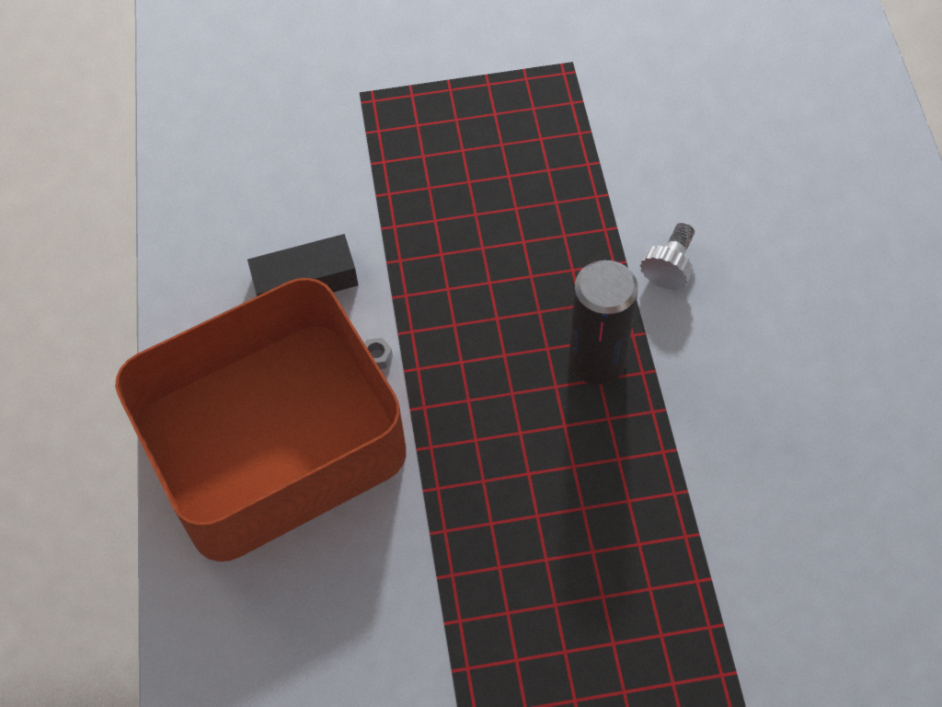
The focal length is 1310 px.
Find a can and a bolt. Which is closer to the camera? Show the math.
Can: at (602, 321), depth: about 109.4 cm
Bolt: at (670, 260), depth: about 120.6 cm
Depths: 109.4 < 120.6
Closer: can
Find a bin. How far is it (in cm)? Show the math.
Pixel: (263, 417)
Edges: (155, 472), (375, 361)
Size in pixels = sqrt((375 - 155)^2 + (472 - 361)^2) = 246 px
Actual size: about 22.3 cm
Depth = focal length * actual size / size in pixels = 1310 * 22.3 / 246 = 118.8 cm
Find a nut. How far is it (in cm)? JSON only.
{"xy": [383, 347], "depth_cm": 121.2}
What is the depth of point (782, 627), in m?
1.082
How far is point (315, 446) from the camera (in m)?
1.171
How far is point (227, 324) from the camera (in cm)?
116.1
